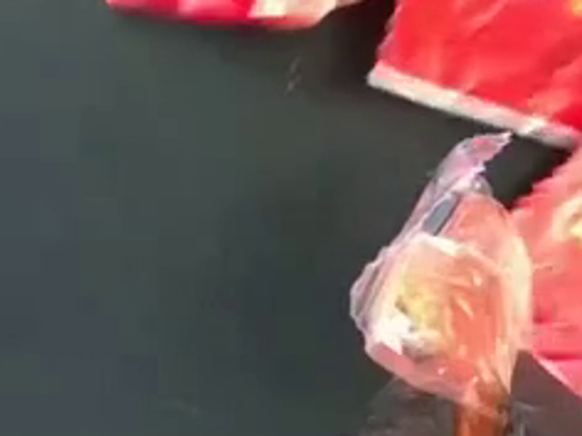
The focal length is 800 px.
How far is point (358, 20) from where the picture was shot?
0.437 feet

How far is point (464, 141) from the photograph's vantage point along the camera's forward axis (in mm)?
134

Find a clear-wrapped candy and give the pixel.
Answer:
(445, 296)

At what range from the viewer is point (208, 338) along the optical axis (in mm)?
136

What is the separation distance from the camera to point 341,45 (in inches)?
5.25

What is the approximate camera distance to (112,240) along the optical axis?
0.434ft

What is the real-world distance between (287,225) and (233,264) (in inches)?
0.44

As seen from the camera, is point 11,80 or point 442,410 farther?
point 11,80

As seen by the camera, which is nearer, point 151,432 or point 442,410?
point 442,410

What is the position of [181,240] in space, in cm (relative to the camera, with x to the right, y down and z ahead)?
(-1.7, 0.4, 13.4)

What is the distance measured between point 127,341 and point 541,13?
85 millimetres

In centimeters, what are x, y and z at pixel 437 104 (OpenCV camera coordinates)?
(2.4, -1.8, 12.8)

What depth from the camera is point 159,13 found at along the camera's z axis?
0.129 m

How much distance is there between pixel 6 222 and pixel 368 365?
6.3cm

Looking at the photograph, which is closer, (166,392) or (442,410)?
(442,410)

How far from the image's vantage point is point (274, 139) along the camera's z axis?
5.26 inches

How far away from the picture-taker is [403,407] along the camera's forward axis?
82 mm

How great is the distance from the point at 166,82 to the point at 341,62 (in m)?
0.028
